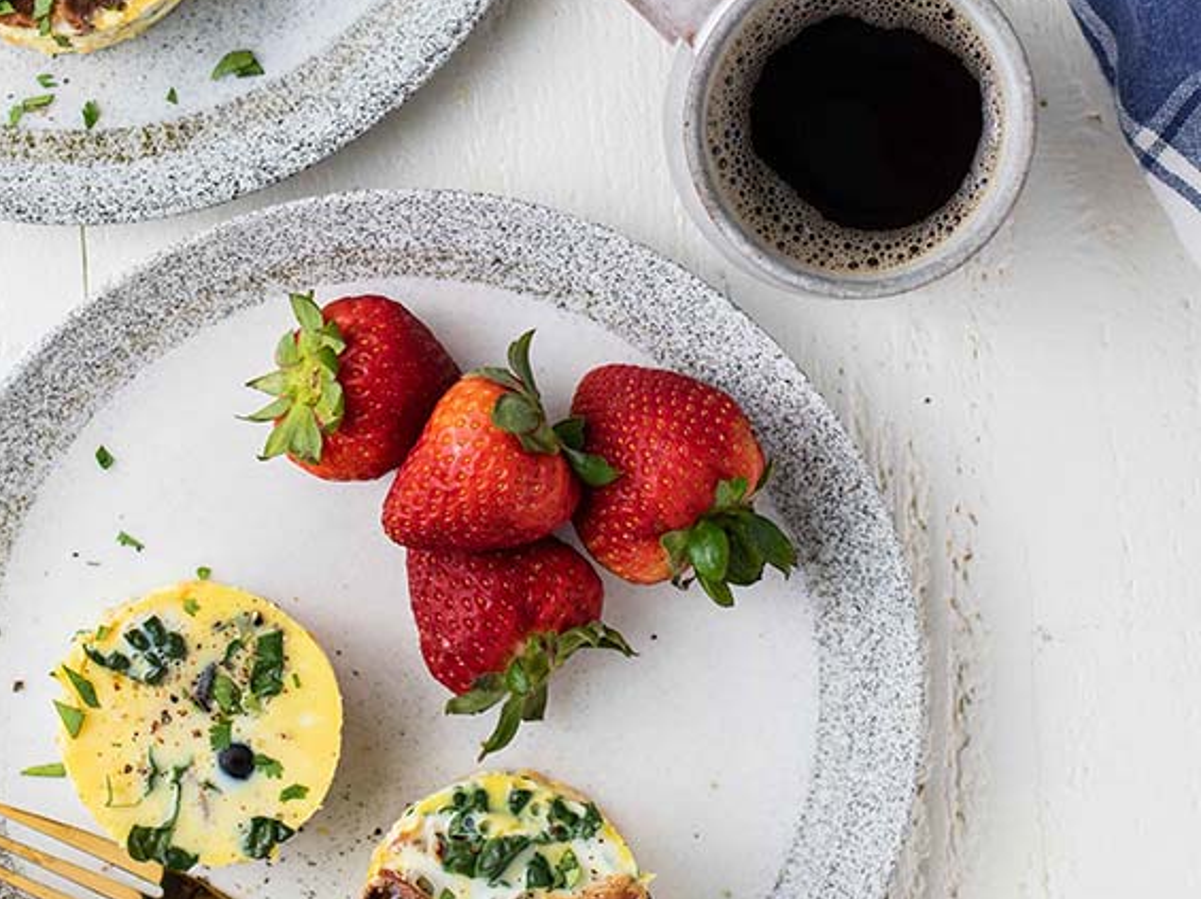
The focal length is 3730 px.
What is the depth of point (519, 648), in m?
0.734
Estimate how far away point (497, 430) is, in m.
0.723
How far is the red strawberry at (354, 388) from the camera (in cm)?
73.5
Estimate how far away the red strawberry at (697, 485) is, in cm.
72.8
